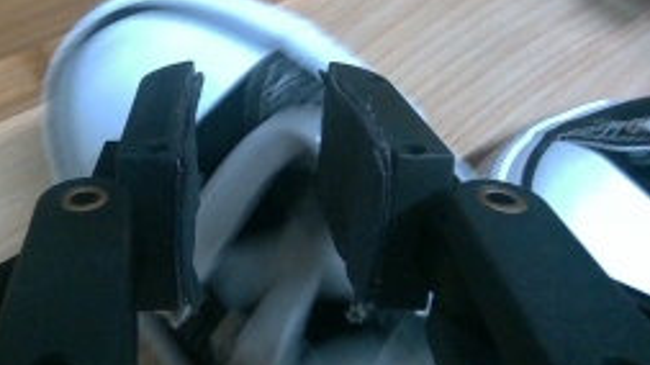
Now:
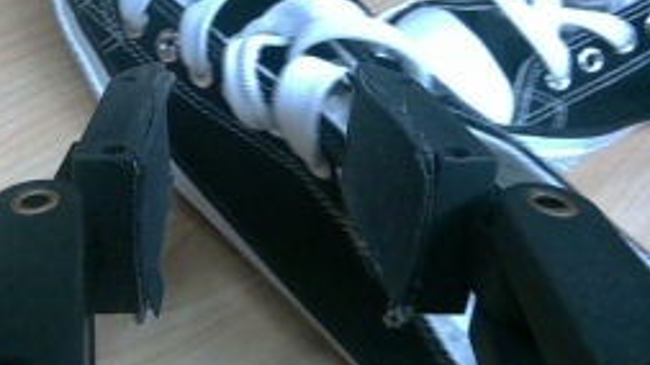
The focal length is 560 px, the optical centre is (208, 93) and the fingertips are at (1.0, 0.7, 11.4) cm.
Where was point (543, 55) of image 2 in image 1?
out of view
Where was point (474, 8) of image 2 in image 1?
[635, 149]
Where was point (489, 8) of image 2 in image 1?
out of view
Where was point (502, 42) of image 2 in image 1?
out of view
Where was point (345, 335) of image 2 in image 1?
out of view
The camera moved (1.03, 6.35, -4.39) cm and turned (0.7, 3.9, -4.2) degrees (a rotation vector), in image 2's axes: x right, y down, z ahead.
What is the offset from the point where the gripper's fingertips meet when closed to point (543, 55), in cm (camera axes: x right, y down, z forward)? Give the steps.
Match in image 1: out of view, so can't triangulate
Depth ≈ 20.3 cm
Right of the camera ≈ 12.3 cm
Down from the camera ≈ -1.4 cm
From the fingertips = (right, down, depth) − fingertips = (12.3, -1.4, 20.3) − (1.0, 0.7, 11.4) = (11.3, -2.1, 8.9) cm
Between the fingers? no
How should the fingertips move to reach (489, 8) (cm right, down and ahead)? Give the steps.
Match in image 1: out of view, so can't triangulate
Depth ≈ 21.3 cm
Right of the camera = (x − centre x) × depth / focal length = (489 − 208) × 21.3 / 560 = 10.7 cm
Down from the camera = (y − centre y) × depth / focal length = (8 − 93) × 21.3 / 560 = -3.2 cm
From the fingertips = (right, down, depth) − fingertips = (10.7, -3.2, 21.3) − (1.0, 0.7, 11.4) = (9.7, -3.9, 9.9) cm
Between the fingers? no
